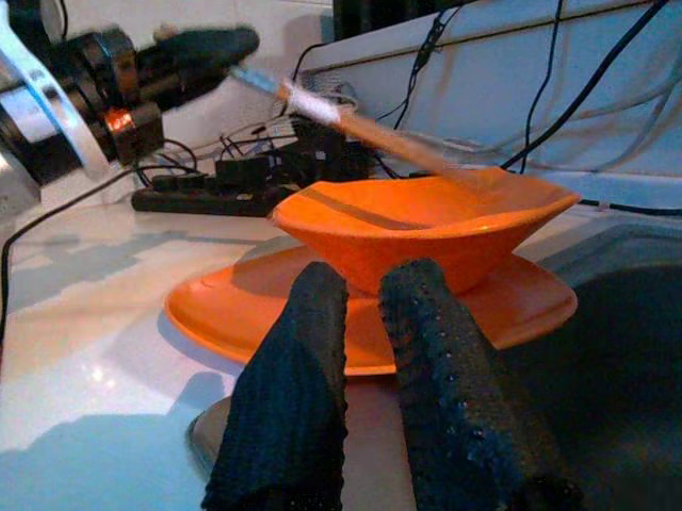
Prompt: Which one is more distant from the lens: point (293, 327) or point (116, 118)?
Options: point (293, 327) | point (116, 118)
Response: point (116, 118)

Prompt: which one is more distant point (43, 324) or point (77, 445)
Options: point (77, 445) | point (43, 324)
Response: point (43, 324)

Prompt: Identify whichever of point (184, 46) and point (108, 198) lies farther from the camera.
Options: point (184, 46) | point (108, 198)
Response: point (108, 198)

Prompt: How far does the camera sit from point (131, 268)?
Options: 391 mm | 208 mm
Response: 391 mm

